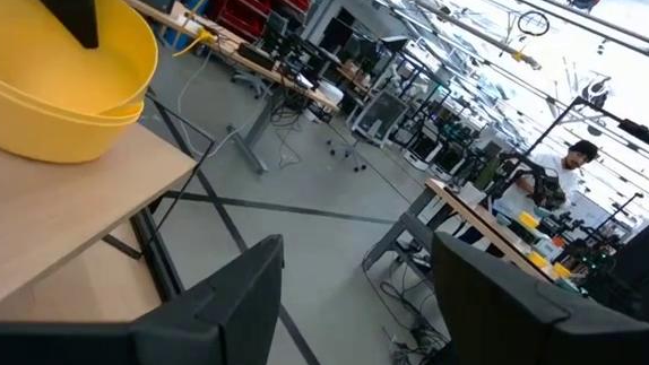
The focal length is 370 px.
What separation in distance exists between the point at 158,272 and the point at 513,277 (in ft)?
1.373

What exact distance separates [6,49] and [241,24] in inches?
181.96

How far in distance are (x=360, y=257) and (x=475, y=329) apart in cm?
279.8

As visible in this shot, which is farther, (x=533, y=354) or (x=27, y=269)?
(x=27, y=269)

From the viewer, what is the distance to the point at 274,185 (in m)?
2.956

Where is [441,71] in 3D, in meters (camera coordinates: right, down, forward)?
(1.555, -1.476, 4.908)

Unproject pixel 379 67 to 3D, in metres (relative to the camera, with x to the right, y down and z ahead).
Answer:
(0.755, -1.597, 5.097)

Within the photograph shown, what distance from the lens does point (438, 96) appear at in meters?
4.951

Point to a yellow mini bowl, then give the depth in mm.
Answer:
(33, 122), 233 mm

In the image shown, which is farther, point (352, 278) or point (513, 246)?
point (352, 278)

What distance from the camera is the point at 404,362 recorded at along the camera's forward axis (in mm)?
2075

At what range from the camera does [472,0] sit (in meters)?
4.546

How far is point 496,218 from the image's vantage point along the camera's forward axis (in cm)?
242.0

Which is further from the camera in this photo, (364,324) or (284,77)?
(284,77)

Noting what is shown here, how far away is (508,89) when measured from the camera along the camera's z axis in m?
4.516

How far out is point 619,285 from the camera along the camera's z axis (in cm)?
205.2

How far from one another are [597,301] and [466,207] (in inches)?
34.20

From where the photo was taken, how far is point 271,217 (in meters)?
2.527
